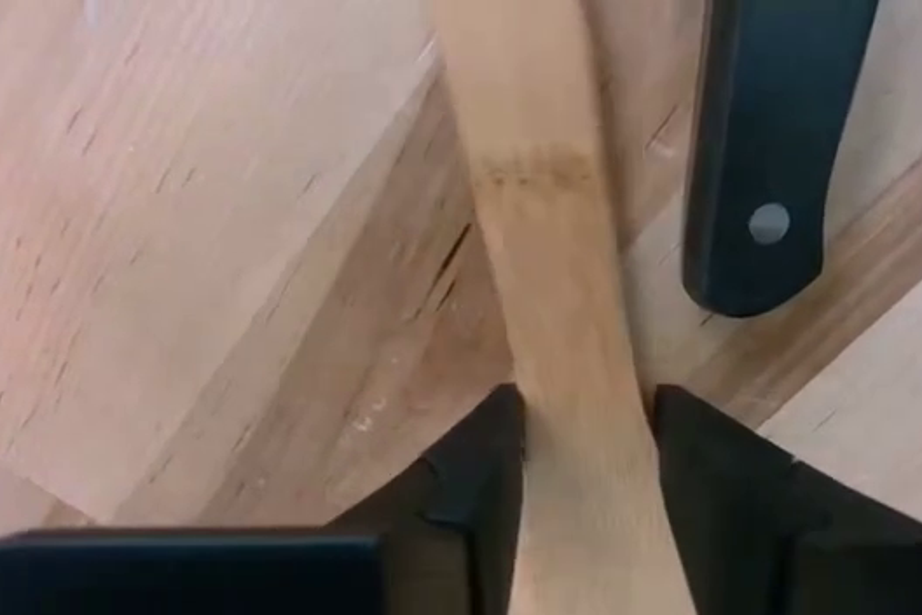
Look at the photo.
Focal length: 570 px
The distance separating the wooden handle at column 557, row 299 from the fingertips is 1.2 in.
